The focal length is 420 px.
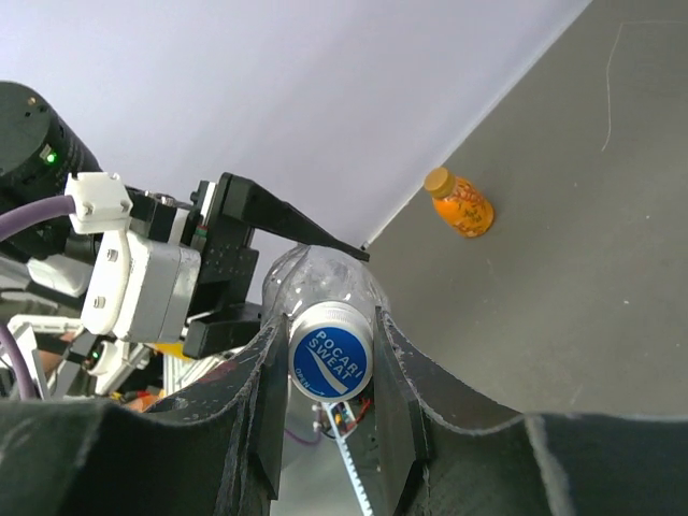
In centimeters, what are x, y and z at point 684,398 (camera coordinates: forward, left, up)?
(38.4, -31.4, -12.6)

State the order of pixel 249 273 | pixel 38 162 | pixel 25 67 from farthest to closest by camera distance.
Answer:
pixel 25 67, pixel 249 273, pixel 38 162

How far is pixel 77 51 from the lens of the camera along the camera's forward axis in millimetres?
571

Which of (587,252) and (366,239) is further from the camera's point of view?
(366,239)

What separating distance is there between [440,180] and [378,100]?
0.251 meters

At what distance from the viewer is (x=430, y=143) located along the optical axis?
82.2cm

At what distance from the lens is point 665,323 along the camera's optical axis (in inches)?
16.51

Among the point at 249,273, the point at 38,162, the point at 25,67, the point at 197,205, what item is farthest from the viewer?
the point at 25,67

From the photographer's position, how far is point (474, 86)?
786 millimetres

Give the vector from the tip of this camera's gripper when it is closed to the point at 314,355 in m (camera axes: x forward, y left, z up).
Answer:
(-0.049, 0.003, -0.002)

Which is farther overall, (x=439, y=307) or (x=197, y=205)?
(x=439, y=307)

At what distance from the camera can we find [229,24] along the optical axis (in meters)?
0.610

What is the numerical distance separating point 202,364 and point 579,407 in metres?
0.849

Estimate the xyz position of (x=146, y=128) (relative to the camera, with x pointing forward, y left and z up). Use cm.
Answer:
(64.9, 30.6, 20.7)

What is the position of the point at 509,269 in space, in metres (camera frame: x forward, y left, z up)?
(0.572, -0.225, -0.010)

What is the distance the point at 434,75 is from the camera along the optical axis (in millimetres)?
751

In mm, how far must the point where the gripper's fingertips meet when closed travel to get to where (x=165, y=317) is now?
70

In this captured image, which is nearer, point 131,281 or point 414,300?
point 131,281

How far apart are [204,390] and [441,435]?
55mm

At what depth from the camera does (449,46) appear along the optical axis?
731 mm

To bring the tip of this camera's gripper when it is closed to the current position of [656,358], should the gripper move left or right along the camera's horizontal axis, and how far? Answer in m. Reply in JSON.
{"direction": "right", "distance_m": 0.313}

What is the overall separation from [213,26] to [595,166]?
0.566 m

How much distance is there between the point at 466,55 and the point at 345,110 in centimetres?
24.0

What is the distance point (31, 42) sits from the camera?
0.552 meters

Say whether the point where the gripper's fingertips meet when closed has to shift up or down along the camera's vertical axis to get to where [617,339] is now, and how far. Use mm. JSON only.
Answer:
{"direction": "down", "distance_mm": 62}

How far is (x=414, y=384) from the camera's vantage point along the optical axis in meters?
0.082

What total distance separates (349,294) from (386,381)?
0.062m
